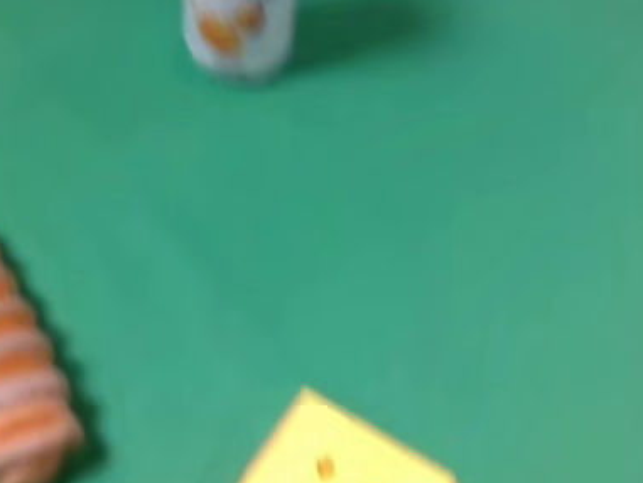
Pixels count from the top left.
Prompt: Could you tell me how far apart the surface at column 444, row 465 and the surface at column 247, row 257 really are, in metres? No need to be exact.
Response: 0.10 metres

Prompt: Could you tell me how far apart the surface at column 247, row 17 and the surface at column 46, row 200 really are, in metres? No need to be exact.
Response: 0.10 metres

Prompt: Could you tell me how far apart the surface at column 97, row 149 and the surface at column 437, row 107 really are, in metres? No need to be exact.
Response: 0.14 metres

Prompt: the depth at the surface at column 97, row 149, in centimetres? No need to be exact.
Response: 38 centimetres

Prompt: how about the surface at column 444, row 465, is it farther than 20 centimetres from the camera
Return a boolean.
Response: true

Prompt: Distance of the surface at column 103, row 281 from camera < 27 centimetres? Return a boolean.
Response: false

